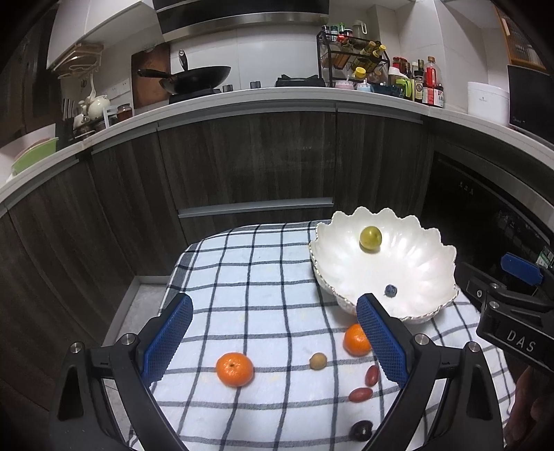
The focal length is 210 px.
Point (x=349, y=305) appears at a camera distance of 247 mm.
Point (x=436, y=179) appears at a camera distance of 606 mm.
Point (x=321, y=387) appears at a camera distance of 215 mm.
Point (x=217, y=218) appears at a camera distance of 775 mm.
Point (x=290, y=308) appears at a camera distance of 326 mm.
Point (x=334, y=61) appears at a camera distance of 788 mm.
